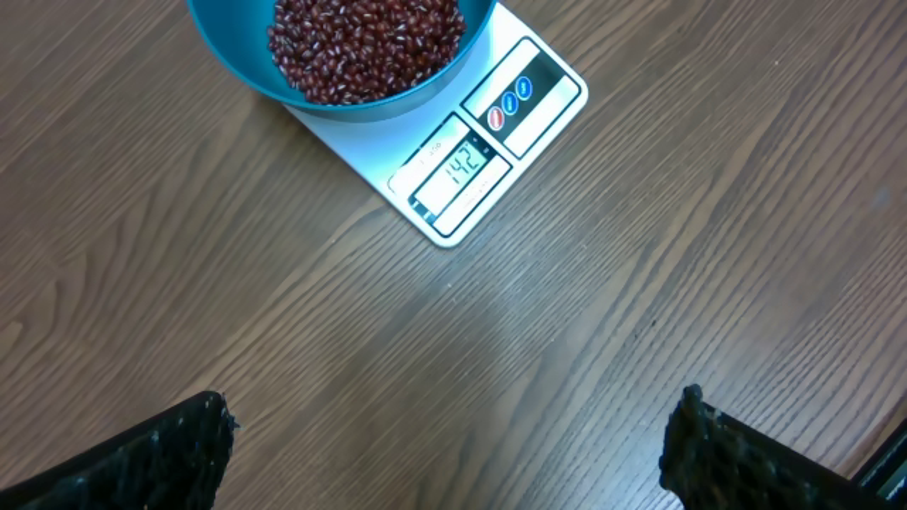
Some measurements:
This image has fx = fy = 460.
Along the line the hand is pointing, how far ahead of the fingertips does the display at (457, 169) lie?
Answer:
That'd be 23.5 centimetres.
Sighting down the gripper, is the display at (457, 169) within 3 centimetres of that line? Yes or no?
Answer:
Yes
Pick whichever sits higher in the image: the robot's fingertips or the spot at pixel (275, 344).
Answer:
In the image, the spot at pixel (275, 344) appears higher than the robot's fingertips.
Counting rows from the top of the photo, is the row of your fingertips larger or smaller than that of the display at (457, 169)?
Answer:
The row number is larger for the fingertips.
